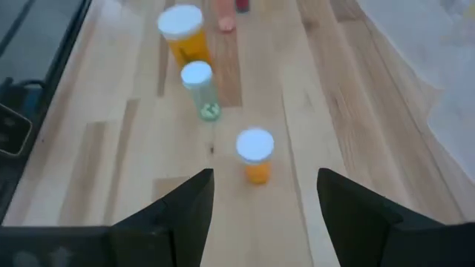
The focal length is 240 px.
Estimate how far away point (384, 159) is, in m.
0.21
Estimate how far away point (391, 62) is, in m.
0.27
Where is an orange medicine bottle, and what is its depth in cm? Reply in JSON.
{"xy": [254, 142], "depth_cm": 16.7}
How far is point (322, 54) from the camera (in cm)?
28.4
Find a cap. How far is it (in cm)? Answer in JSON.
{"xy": [197, 71], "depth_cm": 20.7}
